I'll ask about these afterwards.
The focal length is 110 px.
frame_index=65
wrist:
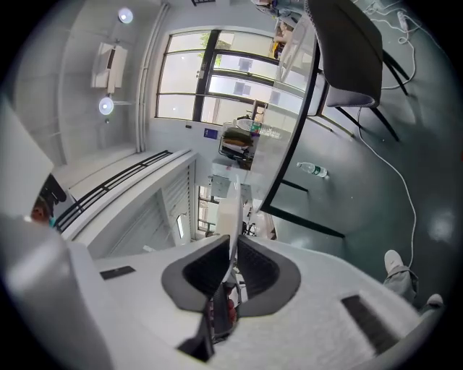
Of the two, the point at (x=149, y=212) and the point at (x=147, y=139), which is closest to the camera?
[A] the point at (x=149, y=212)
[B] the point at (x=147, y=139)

[A]

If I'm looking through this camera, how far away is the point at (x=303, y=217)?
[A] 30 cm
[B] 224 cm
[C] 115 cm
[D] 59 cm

[C]

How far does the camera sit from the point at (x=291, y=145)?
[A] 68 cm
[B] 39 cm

[B]

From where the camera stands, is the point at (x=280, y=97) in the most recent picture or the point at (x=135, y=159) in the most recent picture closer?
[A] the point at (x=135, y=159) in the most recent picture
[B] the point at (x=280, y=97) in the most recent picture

[B]

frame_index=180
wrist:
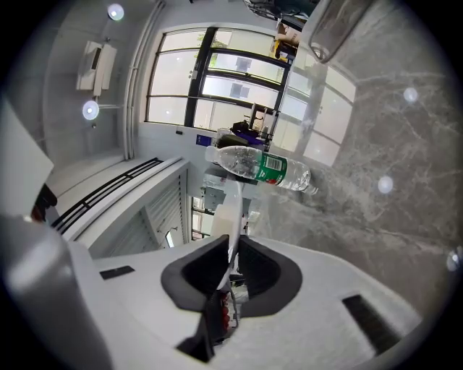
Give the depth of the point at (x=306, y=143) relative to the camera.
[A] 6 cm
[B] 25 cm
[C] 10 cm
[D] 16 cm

[B]

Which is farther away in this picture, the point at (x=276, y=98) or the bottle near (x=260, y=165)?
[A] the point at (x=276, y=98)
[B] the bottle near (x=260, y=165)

[A]

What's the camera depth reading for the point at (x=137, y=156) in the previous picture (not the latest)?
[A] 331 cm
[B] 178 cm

[A]

